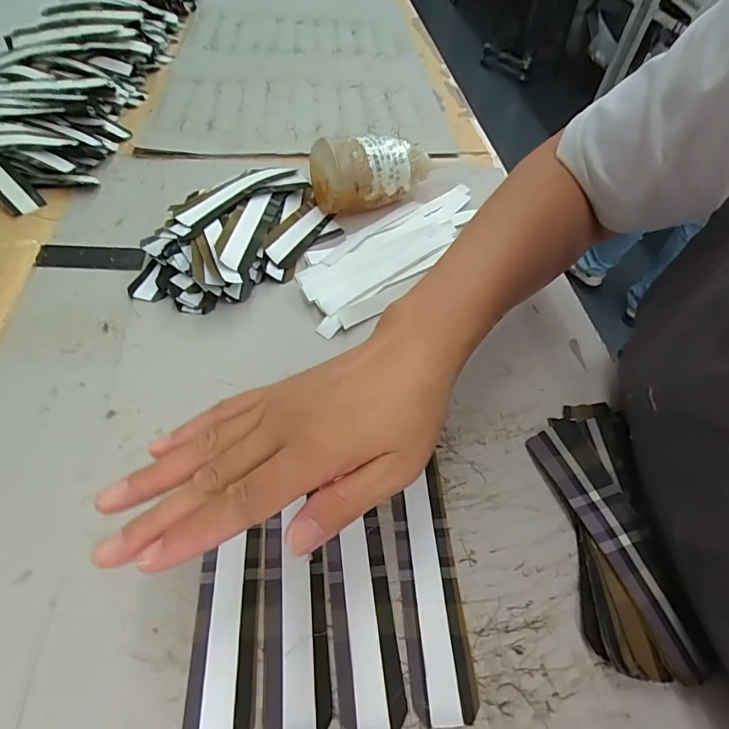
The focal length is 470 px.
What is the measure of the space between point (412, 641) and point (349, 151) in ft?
1.235

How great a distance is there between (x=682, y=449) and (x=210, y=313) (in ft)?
1.059

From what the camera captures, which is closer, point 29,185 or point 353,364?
point 353,364

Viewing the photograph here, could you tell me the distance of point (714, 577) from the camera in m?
0.210

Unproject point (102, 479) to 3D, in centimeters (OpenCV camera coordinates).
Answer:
(-15.8, 6.9, 28.2)

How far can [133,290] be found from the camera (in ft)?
1.242

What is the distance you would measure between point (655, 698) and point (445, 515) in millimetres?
127

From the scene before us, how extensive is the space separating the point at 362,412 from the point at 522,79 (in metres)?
2.414

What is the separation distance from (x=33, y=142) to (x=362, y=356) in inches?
16.56

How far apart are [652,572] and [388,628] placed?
0.145 m

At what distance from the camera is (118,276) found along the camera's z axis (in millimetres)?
391

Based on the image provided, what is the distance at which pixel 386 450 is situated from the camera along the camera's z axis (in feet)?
0.663

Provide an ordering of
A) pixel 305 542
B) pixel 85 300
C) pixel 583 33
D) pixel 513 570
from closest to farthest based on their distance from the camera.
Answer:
1. pixel 305 542
2. pixel 513 570
3. pixel 85 300
4. pixel 583 33

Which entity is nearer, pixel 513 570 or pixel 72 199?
pixel 513 570

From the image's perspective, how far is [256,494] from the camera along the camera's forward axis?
189mm

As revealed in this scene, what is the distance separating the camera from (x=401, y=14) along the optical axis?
77.5 cm

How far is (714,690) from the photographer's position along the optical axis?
0.226 m

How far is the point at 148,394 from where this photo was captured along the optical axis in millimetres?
324

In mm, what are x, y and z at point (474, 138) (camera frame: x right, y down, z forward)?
(134, -276, 570)

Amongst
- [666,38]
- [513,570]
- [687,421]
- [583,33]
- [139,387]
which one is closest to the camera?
[687,421]

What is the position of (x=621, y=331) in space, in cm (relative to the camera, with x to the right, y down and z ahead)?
(73.9, -9.6, 134.7)

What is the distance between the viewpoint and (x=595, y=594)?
0.244 m

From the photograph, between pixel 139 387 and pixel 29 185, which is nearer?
pixel 139 387
